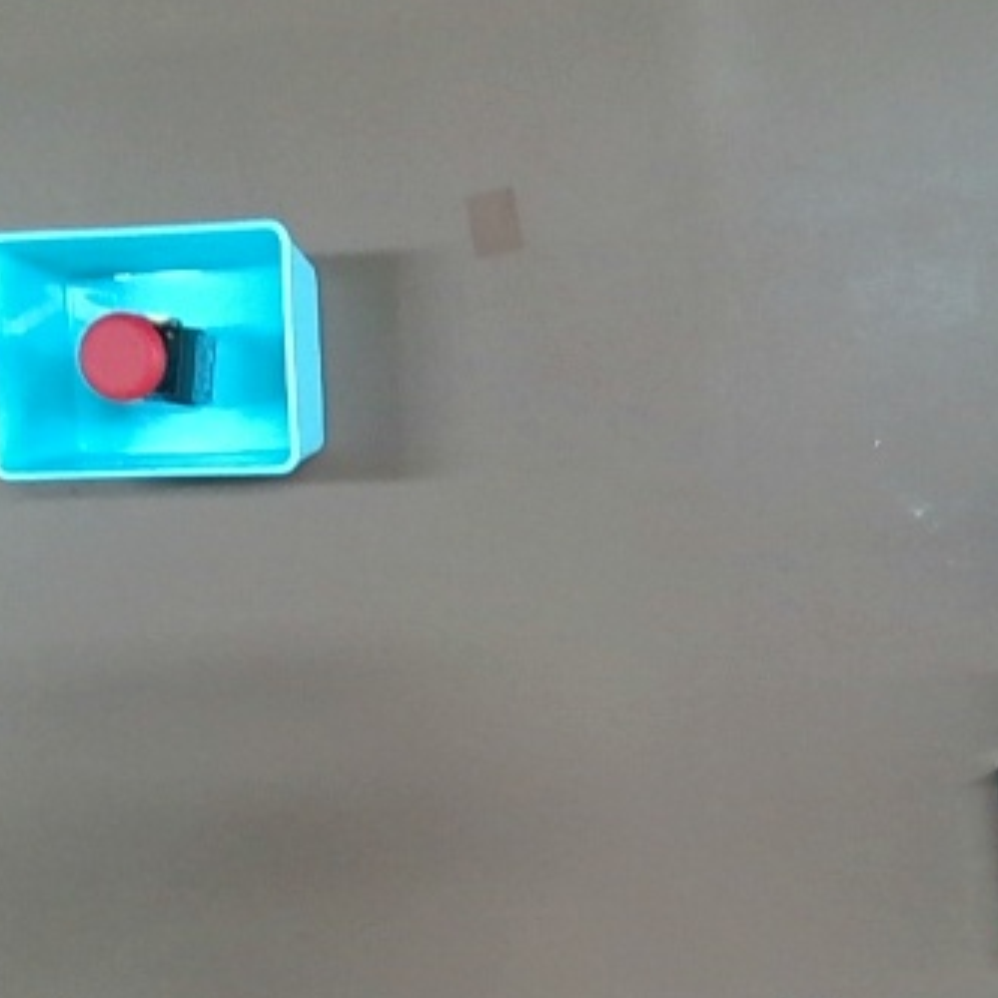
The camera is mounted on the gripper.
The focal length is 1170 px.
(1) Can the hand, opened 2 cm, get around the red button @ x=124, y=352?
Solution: no
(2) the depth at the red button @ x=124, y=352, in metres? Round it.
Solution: 0.50 m
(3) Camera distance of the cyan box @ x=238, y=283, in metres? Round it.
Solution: 0.57 m
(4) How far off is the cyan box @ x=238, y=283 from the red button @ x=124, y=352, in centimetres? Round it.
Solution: 9 cm
